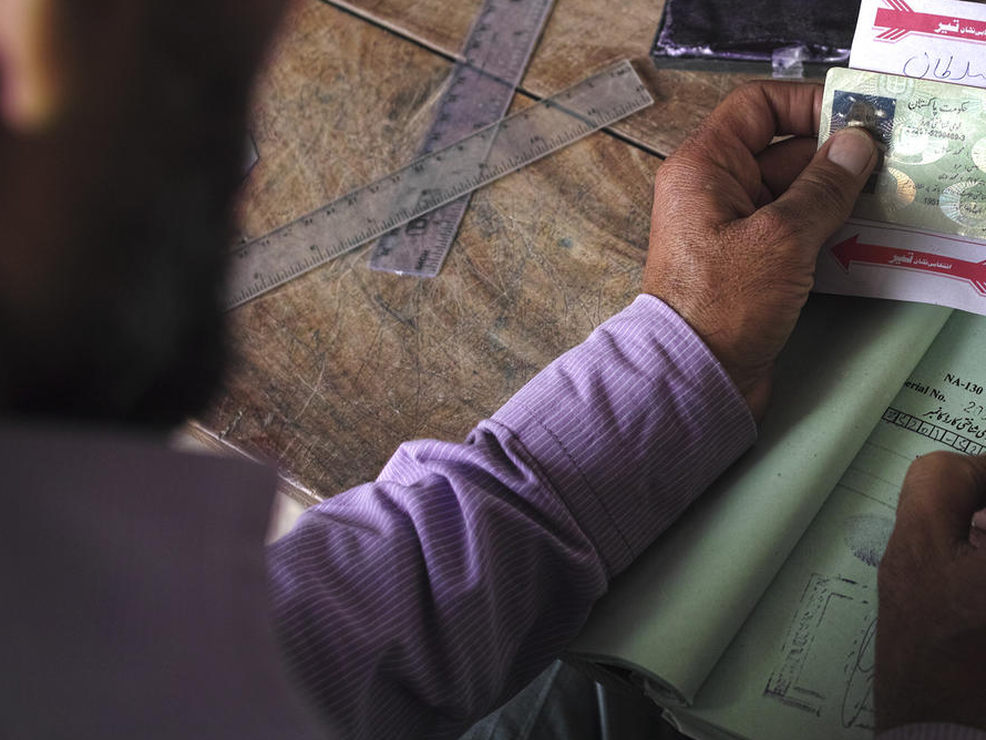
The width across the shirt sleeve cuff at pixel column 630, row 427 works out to 79 mm.
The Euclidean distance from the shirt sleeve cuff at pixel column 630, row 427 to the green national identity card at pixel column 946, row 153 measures 153 mm.
